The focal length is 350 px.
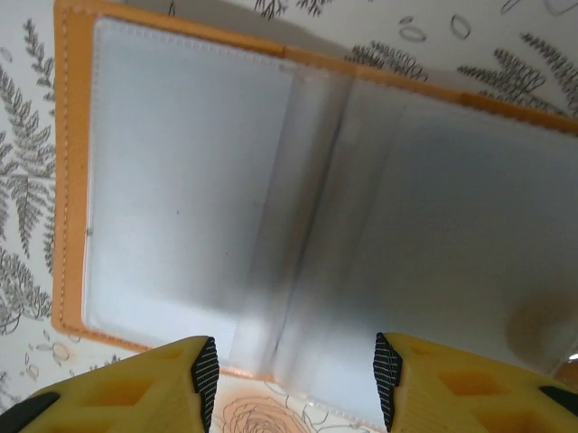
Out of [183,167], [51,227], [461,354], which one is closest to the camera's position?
[461,354]

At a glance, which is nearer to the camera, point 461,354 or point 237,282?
point 461,354

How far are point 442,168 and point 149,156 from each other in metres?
0.075

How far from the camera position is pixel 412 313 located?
3.57 inches

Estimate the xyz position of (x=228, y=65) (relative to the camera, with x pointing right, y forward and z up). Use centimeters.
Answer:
(-1.5, 8.5, 3.6)

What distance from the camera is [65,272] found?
11.4 cm

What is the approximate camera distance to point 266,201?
0.095m

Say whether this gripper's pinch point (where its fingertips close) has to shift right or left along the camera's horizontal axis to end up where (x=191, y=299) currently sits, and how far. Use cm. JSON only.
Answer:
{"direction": "left", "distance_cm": 3.2}

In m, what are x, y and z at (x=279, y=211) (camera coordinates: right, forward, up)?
(-0.003, 0.095, 0.001)

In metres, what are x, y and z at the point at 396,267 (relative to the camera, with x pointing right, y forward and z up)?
(0.026, 0.088, -0.013)

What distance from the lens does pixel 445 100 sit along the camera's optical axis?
80 mm

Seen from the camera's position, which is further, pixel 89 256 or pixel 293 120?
pixel 89 256

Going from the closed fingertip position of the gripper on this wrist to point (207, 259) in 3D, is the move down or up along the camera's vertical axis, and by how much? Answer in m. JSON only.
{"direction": "up", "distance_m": 0.023}

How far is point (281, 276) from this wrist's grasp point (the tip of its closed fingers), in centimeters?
2.0

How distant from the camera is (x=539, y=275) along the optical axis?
80mm

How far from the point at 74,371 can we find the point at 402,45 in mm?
183

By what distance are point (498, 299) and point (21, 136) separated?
16.1 cm

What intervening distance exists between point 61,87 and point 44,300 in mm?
100

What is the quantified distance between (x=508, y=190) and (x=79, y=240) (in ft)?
0.387

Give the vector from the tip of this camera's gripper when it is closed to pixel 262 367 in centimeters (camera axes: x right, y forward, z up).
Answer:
(-1.1, 1.9, -1.3)

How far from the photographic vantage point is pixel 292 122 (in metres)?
0.088

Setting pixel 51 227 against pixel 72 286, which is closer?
pixel 72 286

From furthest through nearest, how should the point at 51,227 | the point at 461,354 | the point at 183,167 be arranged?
the point at 51,227
the point at 183,167
the point at 461,354

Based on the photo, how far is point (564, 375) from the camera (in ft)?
0.279

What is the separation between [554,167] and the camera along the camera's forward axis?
0.073 metres

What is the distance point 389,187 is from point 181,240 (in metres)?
0.060

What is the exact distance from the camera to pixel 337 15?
86 mm
